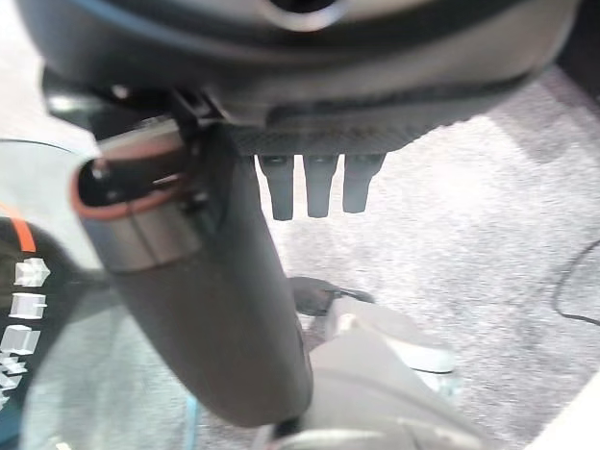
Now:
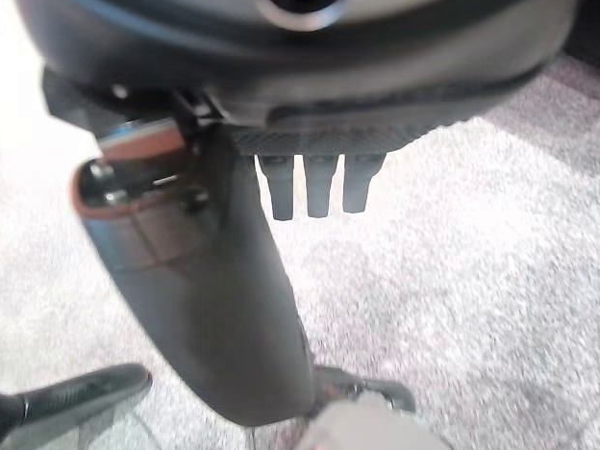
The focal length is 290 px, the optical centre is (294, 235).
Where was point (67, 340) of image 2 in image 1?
hidden
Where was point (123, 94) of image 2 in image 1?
on the gripper
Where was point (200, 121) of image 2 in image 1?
on the gripper
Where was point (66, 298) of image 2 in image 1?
hidden
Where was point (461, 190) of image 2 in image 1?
[442, 160]
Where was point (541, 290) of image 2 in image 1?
[481, 243]
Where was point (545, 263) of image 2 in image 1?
[488, 224]
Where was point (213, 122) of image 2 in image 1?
on the gripper
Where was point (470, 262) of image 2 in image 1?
[436, 216]
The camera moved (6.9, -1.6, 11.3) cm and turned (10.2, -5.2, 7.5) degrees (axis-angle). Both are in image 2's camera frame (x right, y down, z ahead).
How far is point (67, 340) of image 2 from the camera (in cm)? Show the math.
Match in image 1: hidden, so can't triangulate
Depth by eye ≈ 55.4 cm
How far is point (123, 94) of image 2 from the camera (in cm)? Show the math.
Match in image 1: it moves with the camera, so can't triangulate
Depth by eye ≈ 5.2 cm
